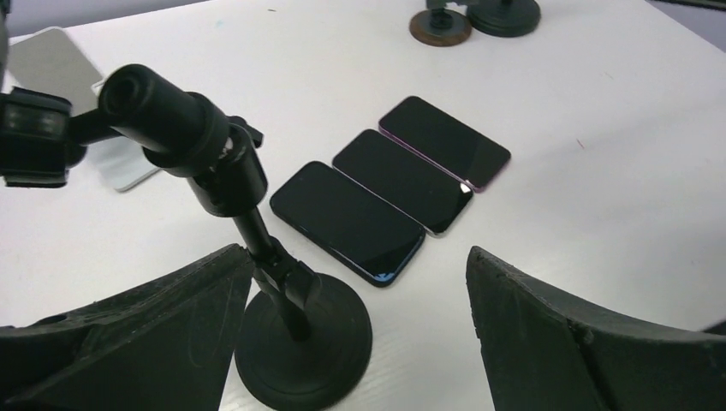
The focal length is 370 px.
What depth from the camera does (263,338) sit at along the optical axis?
0.30 metres

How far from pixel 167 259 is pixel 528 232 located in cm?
35.0

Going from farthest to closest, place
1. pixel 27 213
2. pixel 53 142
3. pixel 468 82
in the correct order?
pixel 468 82
pixel 27 213
pixel 53 142

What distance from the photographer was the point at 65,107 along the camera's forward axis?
10.1 centimetres

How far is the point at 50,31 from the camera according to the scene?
0.35 m

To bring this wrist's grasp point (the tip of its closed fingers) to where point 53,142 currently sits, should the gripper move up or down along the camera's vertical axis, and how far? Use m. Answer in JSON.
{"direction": "up", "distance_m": 0.034}

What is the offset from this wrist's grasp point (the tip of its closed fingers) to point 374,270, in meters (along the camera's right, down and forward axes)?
(0.011, 0.038, 0.185)

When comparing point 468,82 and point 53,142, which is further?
point 468,82

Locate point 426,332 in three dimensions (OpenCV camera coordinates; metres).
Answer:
(0.049, 0.103, 0.312)

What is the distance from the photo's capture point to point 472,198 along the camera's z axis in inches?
15.01

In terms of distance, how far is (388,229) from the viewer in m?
0.36

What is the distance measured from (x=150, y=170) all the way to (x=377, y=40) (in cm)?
35.3

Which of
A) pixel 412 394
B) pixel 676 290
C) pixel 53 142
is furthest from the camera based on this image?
pixel 676 290

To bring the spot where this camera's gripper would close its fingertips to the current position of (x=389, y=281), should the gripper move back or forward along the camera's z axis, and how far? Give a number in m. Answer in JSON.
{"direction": "forward", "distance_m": 0.180}

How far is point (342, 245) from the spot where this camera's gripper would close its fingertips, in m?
0.20

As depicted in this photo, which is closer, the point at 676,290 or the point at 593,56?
the point at 676,290

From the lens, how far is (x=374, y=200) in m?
0.38

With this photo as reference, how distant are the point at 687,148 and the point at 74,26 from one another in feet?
2.90

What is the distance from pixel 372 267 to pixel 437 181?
0.393 ft

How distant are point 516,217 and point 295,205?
223 millimetres

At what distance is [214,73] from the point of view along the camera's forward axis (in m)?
0.51

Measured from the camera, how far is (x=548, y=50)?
0.53 metres

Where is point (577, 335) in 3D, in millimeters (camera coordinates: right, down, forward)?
(38, 23, 67)

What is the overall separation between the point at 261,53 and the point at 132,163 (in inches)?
9.27

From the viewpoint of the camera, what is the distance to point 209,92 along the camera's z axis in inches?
18.99

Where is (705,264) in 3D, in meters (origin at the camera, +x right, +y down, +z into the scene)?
(0.317, 0.051, 0.344)

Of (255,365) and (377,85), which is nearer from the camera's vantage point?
(255,365)
